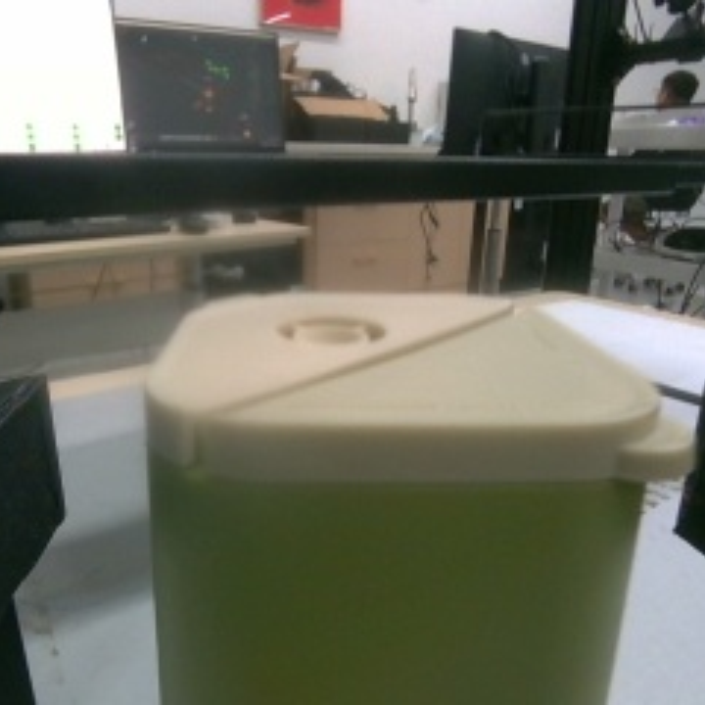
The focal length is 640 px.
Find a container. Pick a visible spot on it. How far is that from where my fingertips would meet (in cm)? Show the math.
Where the fingertips would meet: at (357, 395), depth ≈ 11.4 cm
Container: at (400, 500), depth ≈ 6.5 cm
Ahead = object depth - fingertip depth = 6.5 - 11.4 = -4.9 cm
Right of the fingertips ≈ 0.0 cm
Down from the fingertips ≈ 0.8 cm
Straight-line distance = √(ahead² + right² + down²) = √((-4.9)² + 0.0² + 0.8²) = 5.0 cm
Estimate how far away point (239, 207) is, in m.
0.158
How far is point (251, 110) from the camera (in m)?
1.704
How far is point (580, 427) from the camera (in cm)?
6.4
